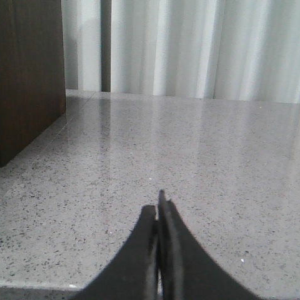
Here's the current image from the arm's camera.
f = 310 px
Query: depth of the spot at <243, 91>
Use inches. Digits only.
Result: 31.4
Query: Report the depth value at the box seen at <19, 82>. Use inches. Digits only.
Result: 15.4
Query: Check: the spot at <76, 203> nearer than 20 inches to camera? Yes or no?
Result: Yes.
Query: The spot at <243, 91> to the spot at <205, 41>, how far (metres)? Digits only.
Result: 0.168
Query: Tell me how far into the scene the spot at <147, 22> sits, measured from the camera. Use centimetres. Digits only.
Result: 72.3
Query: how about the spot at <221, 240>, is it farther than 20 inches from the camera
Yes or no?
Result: No.
